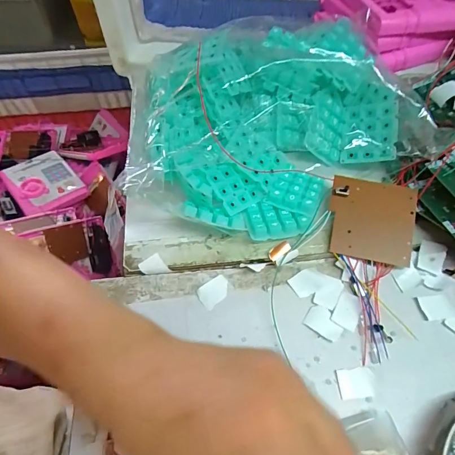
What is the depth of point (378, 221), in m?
0.316
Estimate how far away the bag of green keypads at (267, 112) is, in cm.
33.5
